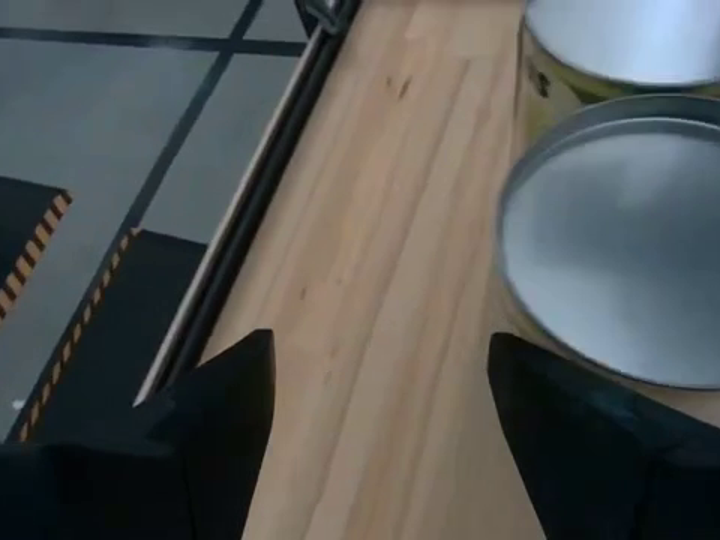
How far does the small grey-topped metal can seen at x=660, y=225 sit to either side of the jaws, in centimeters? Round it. 6 centimeters to the right.
